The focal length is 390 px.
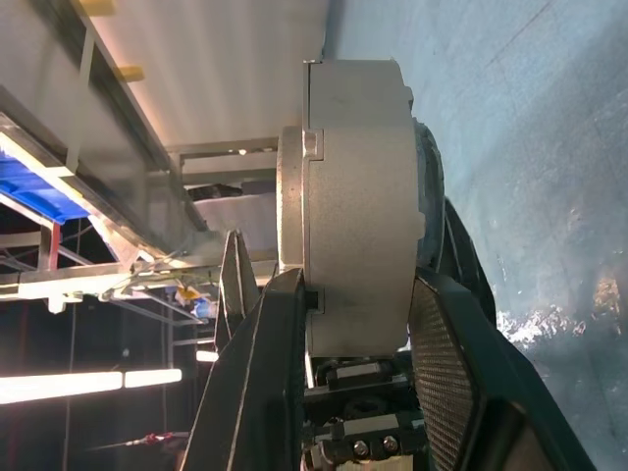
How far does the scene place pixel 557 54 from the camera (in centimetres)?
16.0

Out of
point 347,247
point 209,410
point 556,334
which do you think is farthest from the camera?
point 556,334

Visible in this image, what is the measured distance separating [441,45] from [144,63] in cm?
74.0

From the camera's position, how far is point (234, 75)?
899 mm

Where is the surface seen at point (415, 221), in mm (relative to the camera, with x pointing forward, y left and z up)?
(85, -24, 3)

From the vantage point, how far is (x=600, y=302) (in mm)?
149

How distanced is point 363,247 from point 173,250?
1033 mm

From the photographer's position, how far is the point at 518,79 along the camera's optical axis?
0.185m

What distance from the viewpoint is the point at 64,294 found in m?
1.001

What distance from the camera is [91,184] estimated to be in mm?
624

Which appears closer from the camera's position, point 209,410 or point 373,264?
point 209,410

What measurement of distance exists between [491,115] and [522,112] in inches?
1.00

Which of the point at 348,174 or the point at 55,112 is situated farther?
the point at 55,112

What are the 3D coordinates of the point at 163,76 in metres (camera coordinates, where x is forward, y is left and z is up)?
(0.856, 0.322, 0.353)

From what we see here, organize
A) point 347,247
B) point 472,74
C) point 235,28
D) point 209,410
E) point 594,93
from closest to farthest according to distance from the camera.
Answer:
1. point 209,410
2. point 347,247
3. point 594,93
4. point 472,74
5. point 235,28

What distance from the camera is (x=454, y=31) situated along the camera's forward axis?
242 millimetres

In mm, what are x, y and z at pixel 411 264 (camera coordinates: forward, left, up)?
(87, -23, -7)

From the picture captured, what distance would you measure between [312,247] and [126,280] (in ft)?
3.409

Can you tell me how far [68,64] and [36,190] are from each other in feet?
0.686

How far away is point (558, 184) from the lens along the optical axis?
165 mm

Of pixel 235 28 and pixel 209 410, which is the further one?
pixel 235 28

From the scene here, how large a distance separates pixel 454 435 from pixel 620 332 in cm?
12.0

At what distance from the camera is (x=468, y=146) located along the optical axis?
233 mm
